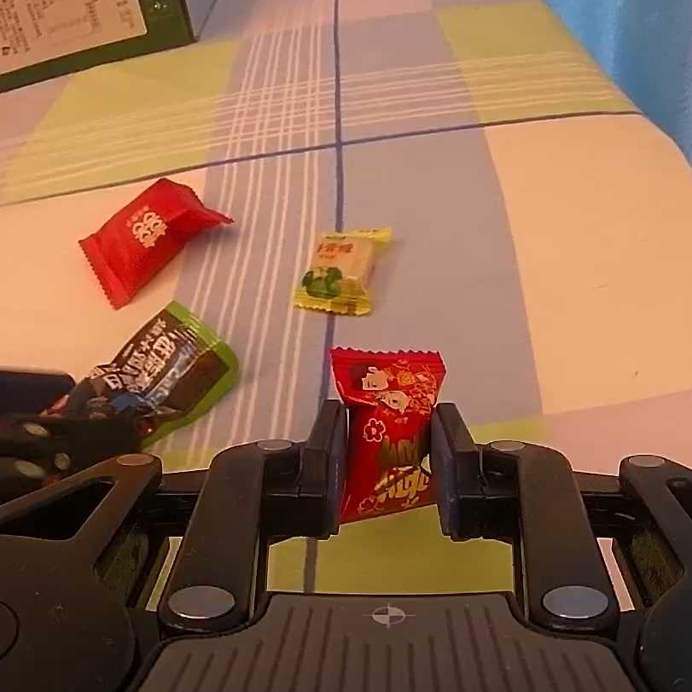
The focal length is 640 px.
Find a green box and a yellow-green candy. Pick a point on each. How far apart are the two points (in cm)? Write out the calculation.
Green box: at (74, 4), depth ≈ 43.3 cm
Yellow-green candy: at (343, 269), depth ≈ 25.5 cm
Offset in the image plane ≈ 30.9 cm
Depth offset = 43.3 - 25.5 = 17.8 cm
Total distance = sqrt(offset in the image plane^2 + depth offset^2) = sqrt(30.9^2 + 17.8^2) = 35.7 cm
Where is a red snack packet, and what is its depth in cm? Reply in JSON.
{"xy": [151, 235], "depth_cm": 27.1}
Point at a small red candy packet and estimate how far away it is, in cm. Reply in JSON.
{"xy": [390, 427], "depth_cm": 13.9}
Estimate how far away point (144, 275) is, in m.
0.273
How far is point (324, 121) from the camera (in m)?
0.353
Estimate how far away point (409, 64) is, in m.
0.395
